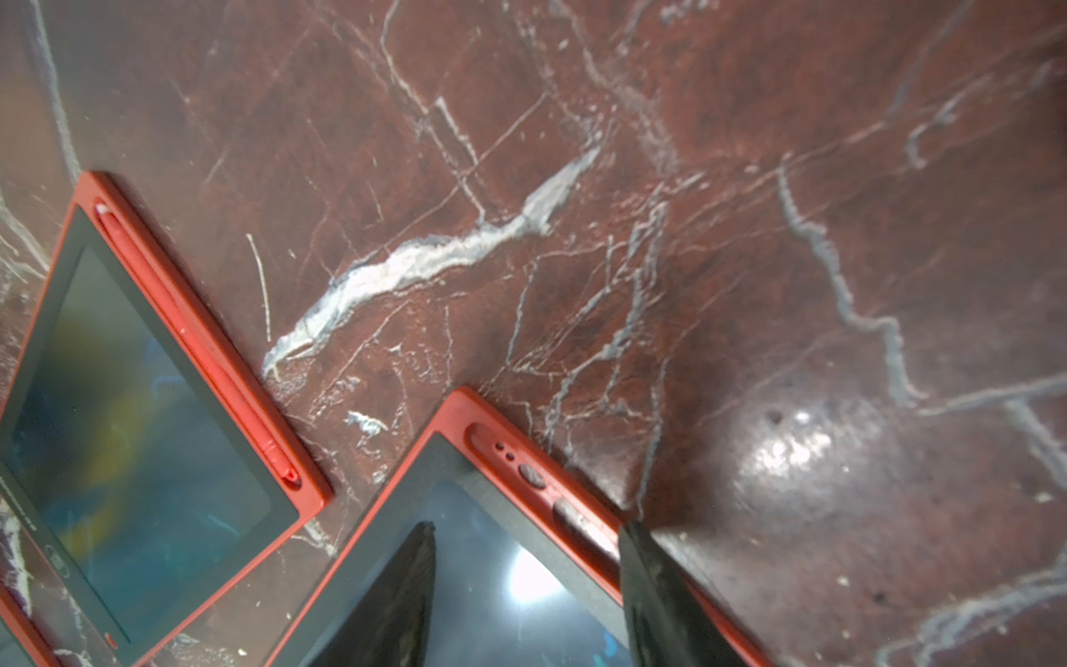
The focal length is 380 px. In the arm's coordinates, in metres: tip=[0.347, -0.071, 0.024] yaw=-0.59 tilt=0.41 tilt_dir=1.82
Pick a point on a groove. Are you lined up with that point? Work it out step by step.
Groove: at (531, 477)
Going straight down, the gripper lands at: (537, 516)
Offset right in the image ≈ -0.003 m
Offset up in the image ≈ 0.009 m
Image right, in the arm's axes = (cos(yaw), sin(yaw)) = (cos(-0.59), sin(-0.59)) = (0.831, -0.556)
Image up, in the arm's axes = (-sin(yaw), cos(yaw)) = (0.556, 0.831)
Move = offset right × image right + offset up × image up = -0.003 × (0.831, -0.556) + 0.009 × (0.556, 0.831) = (0.003, 0.009) m
New position = tip + move = (0.347, -0.071) + (0.003, 0.009) = (0.350, -0.062) m
Distance to move = √(0.003² + 0.009²) = 0.009 m
Lined up (within 0.02 m)? 0.009 < 0.02, so yes
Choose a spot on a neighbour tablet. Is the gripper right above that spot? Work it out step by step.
Neighbour tablet: at (145, 432)
Going straight down, the gripper lands at: (537, 516)
Offset right in the image ≈ -0.175 m
Offset up in the image ≈ -0.005 m (measured in the arm's xy plane; from this camera angle, the point appears above the landing spot)
Image right, in the arm's axes = (cos(yaw), sin(yaw)) = (cos(-0.59), sin(-0.59)) = (0.831, -0.556)
Image up, in the arm's axes = (-sin(yaw), cos(yaw)) = (0.556, 0.831)
Move = offset right × image right + offset up × image up = -0.175 × (0.831, -0.556) + (-0.005) × (0.556, 0.831) = (-0.148, 0.093) m
New position = tip + move = (0.347, -0.071) + (-0.148, 0.093) = (0.199, 0.022) m
Distance to move = √((-0.148)² + 0.093²) = 0.175 m
Lined up (within 0.02 m)? 0.175 ≥ 0.02, so no
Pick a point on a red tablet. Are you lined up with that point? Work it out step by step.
Red tablet: at (496, 601)
Going straight down, the gripper lands at: (537, 516)
Offset right in the image ≈ -0.014 m
Offset up in the image ≈ -0.032 m
Image right, in the arm's axes = (cos(yaw), sin(yaw)) = (cos(-0.59), sin(-0.59)) = (0.831, -0.556)
Image up, in the arm's axes = (-sin(yaw), cos(yaw)) = (0.556, 0.831)
Move = offset right × image right + offset up × image up = -0.014 × (0.831, -0.556) + (-0.032) × (0.556, 0.831) = (-0.029, -0.019) m
New position = tip + move = (0.347, -0.071) + (-0.029, -0.019) = (0.318, -0.090) m
Distance to move = √((-0.029)² + (-0.019)²) = 0.035 m
Lined up (within 0.02 m)? 0.035 ≥ 0.02, so no
